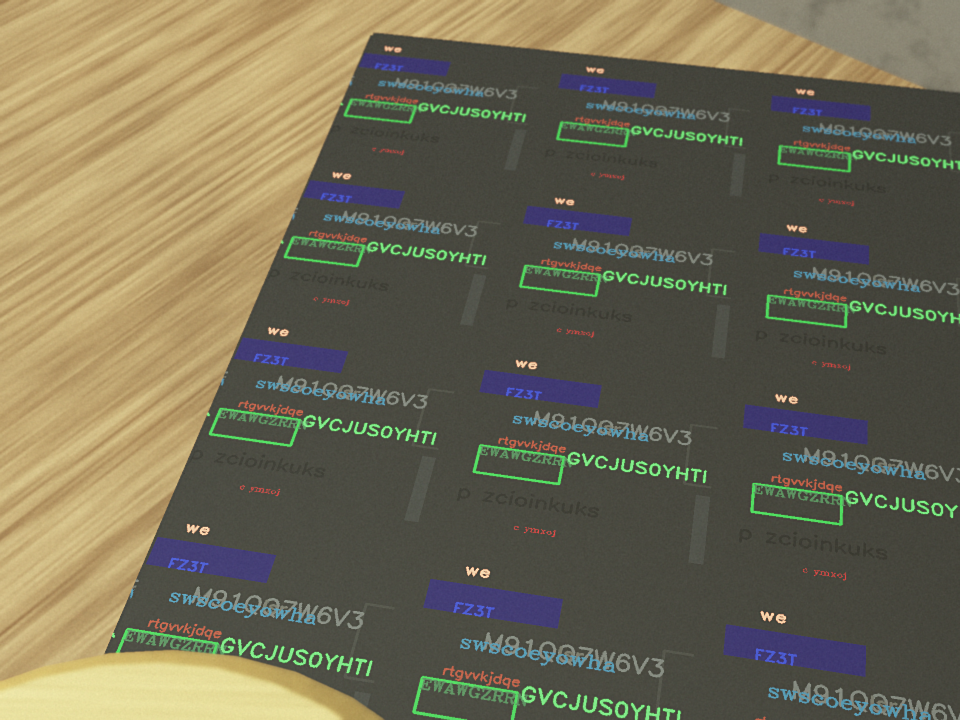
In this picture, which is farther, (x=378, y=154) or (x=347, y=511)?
(x=378, y=154)

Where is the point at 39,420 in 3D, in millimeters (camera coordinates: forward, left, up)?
(311, 94, -13)

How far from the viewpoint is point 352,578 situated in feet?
0.878

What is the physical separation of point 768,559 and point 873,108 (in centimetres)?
14.6

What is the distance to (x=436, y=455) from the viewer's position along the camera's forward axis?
288mm

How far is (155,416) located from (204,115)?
0.107 metres

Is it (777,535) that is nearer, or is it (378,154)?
(777,535)

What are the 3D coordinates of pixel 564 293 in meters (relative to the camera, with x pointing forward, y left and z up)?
(0.320, -0.019, 0.015)

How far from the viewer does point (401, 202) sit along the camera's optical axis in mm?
342

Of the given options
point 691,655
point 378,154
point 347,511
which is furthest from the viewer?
point 378,154

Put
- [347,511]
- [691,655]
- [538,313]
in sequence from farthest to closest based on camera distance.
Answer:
1. [538,313]
2. [347,511]
3. [691,655]

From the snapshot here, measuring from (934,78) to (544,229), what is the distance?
0.410 meters

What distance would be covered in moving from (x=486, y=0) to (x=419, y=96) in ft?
0.220

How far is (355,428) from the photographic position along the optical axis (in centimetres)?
29.3

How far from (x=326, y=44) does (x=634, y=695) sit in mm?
227

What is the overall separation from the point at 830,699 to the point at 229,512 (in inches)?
4.54

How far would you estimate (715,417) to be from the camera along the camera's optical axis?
0.295m

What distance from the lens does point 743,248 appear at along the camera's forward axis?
33.0 centimetres

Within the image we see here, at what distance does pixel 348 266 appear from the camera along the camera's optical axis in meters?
0.327

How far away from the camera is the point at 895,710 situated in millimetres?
248

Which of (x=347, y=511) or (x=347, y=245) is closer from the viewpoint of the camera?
(x=347, y=511)

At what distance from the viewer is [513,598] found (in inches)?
10.41

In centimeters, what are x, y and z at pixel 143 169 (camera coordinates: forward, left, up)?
(37.1, 8.5, 4.8)
